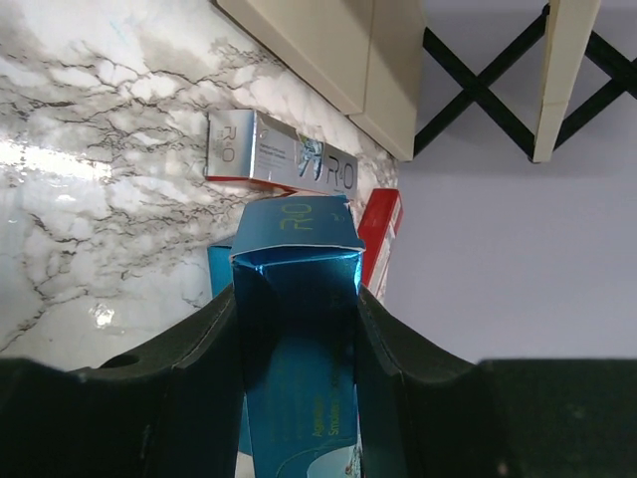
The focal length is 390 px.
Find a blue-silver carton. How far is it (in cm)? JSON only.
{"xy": [297, 248], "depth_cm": 11.7}
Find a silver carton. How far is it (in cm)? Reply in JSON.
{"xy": [255, 148], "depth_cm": 26.2}
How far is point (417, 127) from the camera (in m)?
0.69
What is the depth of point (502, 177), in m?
0.68
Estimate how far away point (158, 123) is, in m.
0.24
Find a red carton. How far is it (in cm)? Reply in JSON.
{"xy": [381, 219], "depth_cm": 55.3}
